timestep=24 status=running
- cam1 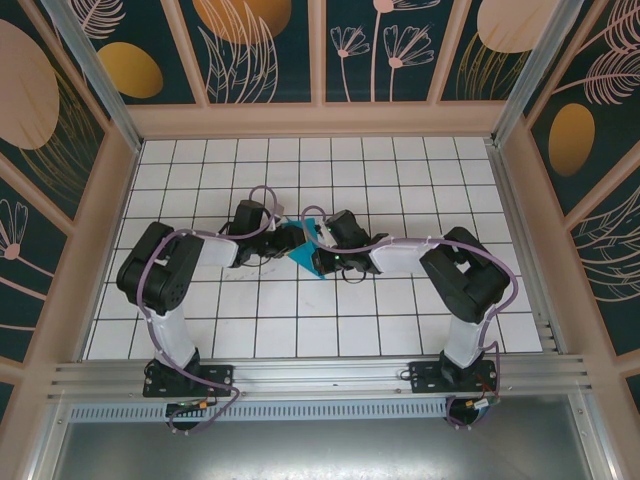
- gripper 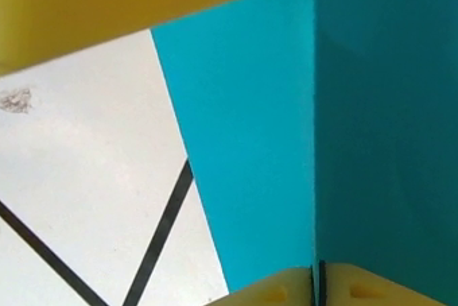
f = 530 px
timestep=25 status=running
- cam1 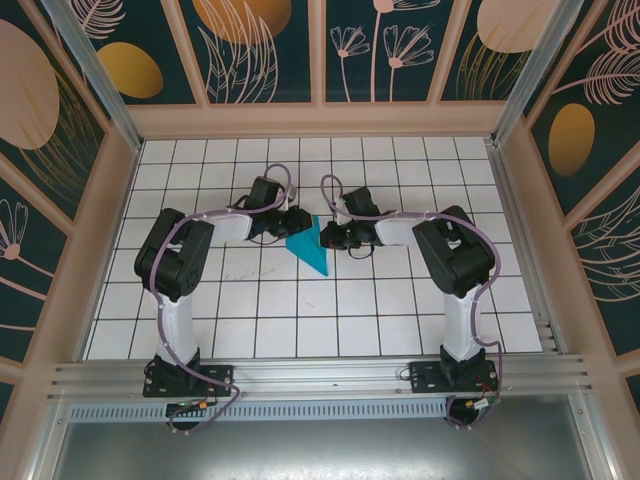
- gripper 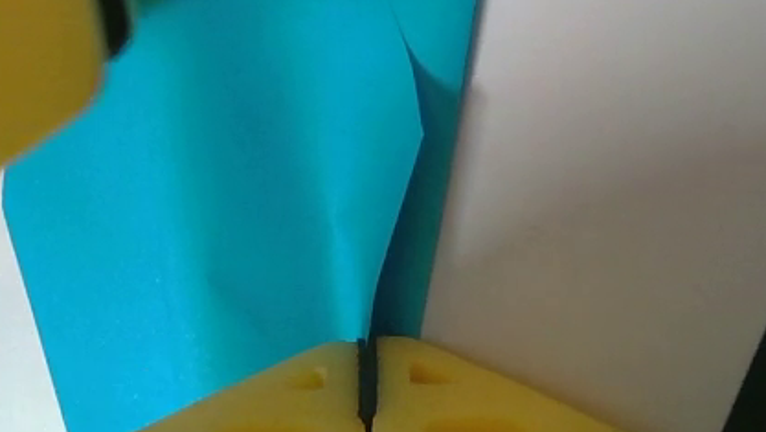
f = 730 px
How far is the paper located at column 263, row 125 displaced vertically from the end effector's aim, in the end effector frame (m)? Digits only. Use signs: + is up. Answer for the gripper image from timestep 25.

0.025

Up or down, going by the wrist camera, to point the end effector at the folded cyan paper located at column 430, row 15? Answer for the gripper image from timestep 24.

up

